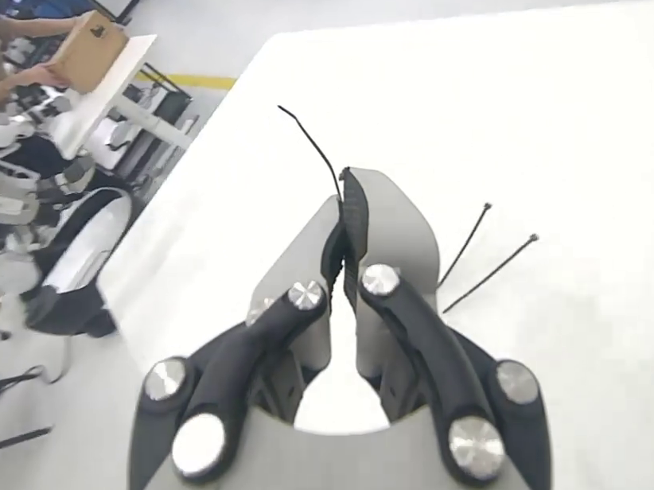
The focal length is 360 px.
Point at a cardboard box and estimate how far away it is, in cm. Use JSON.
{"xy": [92, 45], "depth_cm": 147.0}
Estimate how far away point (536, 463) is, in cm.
5.9
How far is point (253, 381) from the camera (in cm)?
6.9
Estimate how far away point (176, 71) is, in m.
2.872
